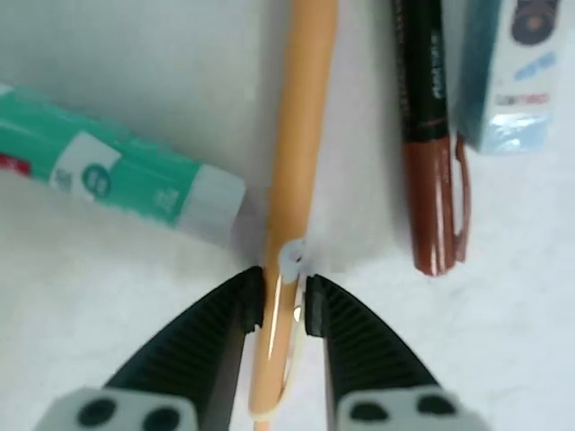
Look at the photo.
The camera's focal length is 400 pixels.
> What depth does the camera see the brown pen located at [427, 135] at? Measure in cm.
approximately 12.0 cm
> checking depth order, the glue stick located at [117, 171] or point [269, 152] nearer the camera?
the glue stick located at [117, 171]
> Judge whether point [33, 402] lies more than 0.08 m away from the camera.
yes
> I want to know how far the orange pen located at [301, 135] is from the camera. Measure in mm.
approximately 119 mm
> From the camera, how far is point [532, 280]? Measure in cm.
approximately 14.5 cm
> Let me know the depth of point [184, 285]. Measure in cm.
approximately 14.2 cm
